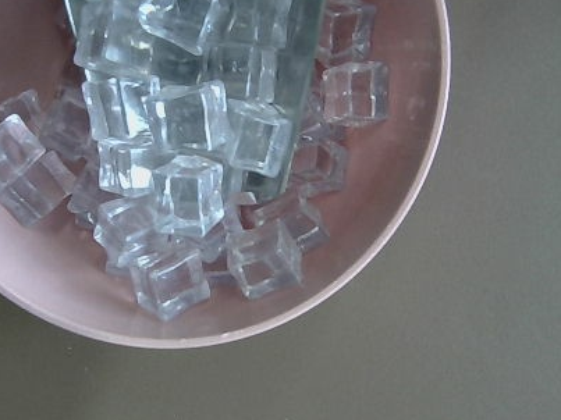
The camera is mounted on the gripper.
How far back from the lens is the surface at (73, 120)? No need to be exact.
0.27 m
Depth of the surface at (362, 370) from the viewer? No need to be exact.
0.34 m
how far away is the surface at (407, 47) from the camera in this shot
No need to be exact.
0.25 m
